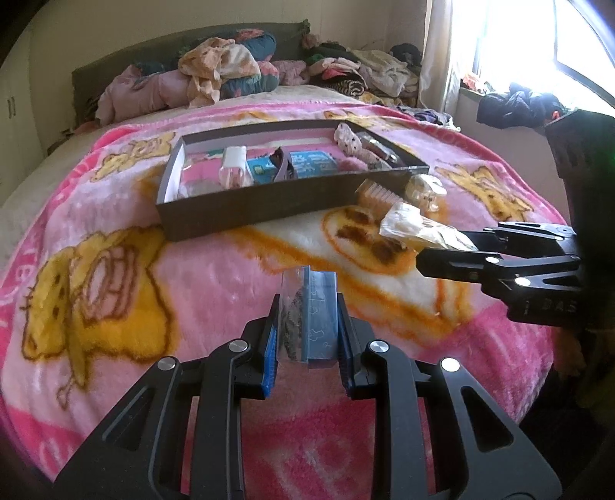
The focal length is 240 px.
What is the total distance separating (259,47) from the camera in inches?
38.97

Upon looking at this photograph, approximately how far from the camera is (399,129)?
1.724ft

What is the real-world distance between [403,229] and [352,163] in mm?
132

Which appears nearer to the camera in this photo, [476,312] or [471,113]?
[476,312]

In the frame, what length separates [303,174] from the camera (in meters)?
0.288

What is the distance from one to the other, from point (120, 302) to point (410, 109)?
6.133 ft

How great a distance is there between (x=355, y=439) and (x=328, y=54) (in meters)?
2.003

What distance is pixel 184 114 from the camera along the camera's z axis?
75.2cm

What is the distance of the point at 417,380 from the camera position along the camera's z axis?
0.064 metres

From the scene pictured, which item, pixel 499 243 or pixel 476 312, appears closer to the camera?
pixel 499 243

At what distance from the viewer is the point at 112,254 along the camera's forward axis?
17.0 centimetres

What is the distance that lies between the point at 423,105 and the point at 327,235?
6.141 feet

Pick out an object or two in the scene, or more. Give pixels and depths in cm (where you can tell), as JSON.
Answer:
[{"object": "pink cartoon blanket", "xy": [116, 270], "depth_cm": 15.6}, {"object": "clear lid", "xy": [309, 311]}, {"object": "dark tray", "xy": [270, 204], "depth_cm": 20.7}]

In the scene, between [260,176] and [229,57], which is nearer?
[260,176]

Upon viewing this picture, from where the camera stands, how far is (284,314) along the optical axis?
0.096m

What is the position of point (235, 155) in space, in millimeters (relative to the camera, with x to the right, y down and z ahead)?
(-78, -98, 240)

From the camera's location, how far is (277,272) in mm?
173

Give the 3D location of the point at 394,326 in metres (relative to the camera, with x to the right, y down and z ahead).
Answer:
(0.060, 0.056, 0.147)
